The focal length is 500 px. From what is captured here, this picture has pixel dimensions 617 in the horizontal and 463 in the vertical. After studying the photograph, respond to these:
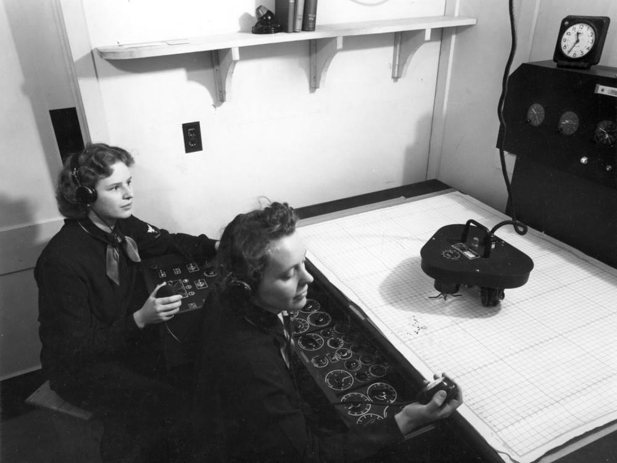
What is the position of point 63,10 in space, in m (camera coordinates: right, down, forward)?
(-0.69, -0.62, 1.41)

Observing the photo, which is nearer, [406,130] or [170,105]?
[170,105]

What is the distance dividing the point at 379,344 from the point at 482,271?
1.03 feet

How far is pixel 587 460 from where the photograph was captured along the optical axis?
0.96 meters

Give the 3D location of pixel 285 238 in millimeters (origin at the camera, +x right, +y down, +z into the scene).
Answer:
(-46, 14, 1013)

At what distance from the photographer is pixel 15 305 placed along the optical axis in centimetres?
188

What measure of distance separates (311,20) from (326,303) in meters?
0.91

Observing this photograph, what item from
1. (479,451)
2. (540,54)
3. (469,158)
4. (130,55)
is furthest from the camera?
(469,158)

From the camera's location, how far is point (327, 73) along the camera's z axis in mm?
1907

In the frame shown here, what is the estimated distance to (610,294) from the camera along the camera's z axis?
1359mm

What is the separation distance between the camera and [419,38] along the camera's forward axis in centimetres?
189

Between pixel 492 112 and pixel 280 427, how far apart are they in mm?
1475

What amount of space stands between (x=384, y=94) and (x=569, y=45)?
78 centimetres

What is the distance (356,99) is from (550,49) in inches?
28.0

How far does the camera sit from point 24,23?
1548mm

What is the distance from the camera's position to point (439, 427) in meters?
1.08

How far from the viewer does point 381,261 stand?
5.00 ft

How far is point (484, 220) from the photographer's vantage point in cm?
174

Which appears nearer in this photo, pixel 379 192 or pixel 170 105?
pixel 170 105

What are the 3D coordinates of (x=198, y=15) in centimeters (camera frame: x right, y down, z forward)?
(-35, -69, 161)

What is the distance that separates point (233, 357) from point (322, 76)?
121 centimetres

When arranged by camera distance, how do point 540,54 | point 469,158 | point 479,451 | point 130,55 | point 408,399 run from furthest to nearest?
point 469,158
point 540,54
point 130,55
point 408,399
point 479,451

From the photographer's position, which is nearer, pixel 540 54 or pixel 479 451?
pixel 479 451
